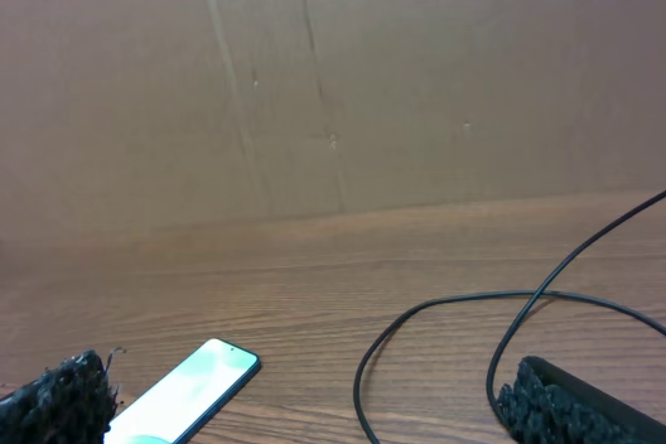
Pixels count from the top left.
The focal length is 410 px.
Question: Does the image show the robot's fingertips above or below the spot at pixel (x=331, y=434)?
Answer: The robot's fingertips appear above the spot at pixel (x=331, y=434) in the image.

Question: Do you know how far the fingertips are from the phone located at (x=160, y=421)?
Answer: About 29.9 centimeters straight-line.

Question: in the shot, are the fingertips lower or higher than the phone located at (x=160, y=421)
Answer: In the shot, the fingertips appear higher than the phone located at (x=160, y=421).

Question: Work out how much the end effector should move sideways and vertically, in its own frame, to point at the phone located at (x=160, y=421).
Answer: Shift 13.0 centimeters left and 21.4 centimeters down.

